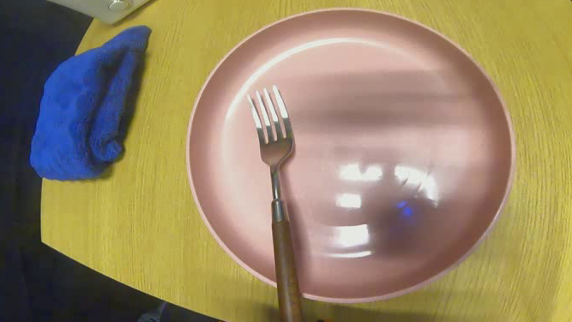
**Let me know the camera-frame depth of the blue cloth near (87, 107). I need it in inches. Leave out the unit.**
7.5

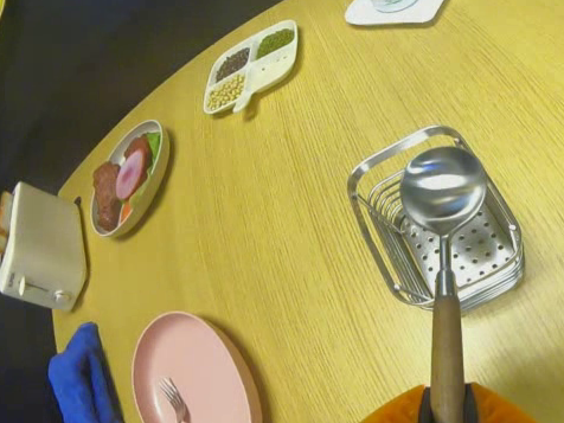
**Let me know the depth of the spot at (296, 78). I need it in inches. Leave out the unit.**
19.3

